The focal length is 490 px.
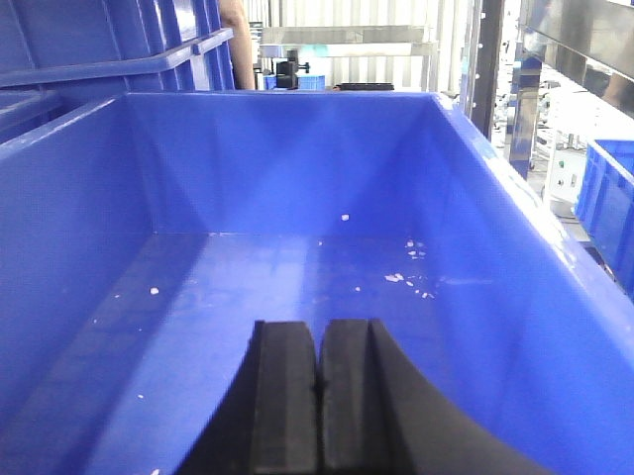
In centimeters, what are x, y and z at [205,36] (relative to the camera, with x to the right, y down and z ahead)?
(-16.9, -28.1, 76.1)

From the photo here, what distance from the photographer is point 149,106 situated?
535 mm

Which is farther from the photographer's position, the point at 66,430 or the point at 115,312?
the point at 115,312

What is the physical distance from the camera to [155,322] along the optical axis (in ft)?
1.450

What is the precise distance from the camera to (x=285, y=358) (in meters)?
0.095

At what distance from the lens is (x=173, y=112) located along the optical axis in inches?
21.08

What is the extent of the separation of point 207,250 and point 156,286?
79 mm

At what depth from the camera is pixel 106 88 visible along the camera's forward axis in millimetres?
553

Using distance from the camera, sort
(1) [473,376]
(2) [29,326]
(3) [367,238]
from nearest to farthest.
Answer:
(1) [473,376] < (2) [29,326] < (3) [367,238]

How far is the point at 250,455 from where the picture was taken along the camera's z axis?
71mm

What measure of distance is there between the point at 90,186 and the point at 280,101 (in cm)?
20.4

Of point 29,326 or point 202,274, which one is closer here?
point 29,326

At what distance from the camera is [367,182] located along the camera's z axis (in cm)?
54.9

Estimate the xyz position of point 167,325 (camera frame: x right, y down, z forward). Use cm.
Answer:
(-13.1, 9.4, 43.8)

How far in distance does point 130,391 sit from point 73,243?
0.452 feet

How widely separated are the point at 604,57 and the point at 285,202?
0.413 m

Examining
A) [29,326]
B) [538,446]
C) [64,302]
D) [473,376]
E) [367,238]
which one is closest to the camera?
[538,446]

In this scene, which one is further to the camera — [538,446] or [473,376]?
[473,376]

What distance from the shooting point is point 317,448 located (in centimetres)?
7.5

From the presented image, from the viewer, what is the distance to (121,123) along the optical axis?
52.1 cm

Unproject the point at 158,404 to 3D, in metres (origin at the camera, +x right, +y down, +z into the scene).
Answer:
(-0.114, 0.134, 0.360)

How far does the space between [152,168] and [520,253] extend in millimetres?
427

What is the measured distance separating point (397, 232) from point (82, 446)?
0.369 m
